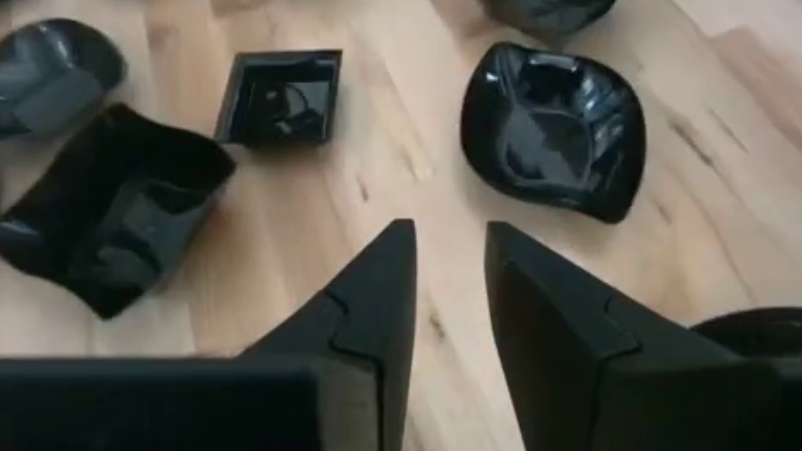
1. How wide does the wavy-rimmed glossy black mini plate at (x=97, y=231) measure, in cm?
7.5 centimetres
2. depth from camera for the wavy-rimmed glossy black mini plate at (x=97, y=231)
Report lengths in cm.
26.8 centimetres
